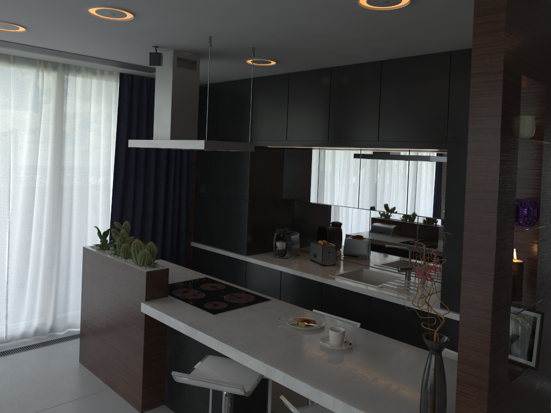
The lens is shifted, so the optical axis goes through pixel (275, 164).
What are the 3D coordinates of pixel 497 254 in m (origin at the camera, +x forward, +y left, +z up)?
(1.60, -0.75, -0.30)

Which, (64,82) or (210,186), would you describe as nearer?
(64,82)

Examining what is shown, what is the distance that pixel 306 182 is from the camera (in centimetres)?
485

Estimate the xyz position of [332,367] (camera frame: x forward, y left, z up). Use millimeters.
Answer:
(2303, -275, -986)

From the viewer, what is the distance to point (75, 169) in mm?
4627

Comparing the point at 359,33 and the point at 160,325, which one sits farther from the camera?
the point at 160,325

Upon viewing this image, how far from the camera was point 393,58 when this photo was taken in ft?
11.9

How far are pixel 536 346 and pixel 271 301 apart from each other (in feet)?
5.93

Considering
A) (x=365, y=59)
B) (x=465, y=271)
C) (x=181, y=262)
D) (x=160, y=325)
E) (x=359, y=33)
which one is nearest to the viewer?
(x=465, y=271)

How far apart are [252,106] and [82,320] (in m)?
2.45

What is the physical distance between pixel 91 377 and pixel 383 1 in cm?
342

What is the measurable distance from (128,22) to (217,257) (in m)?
2.90

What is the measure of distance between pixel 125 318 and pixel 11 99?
7.33 ft

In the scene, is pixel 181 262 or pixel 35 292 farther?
pixel 181 262

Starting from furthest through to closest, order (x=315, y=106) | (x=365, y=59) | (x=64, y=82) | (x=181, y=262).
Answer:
(x=181, y=262) > (x=64, y=82) > (x=315, y=106) > (x=365, y=59)

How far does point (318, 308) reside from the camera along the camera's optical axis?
4.09 m

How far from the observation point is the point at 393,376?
2.24 m

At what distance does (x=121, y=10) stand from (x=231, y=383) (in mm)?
2033

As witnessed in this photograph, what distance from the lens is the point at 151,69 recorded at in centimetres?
446

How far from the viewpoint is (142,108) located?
5001mm

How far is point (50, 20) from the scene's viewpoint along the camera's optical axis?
2.93m

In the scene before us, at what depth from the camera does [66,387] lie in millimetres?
3511

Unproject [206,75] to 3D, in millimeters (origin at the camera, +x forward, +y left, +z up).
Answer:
(4745, 685, 885)
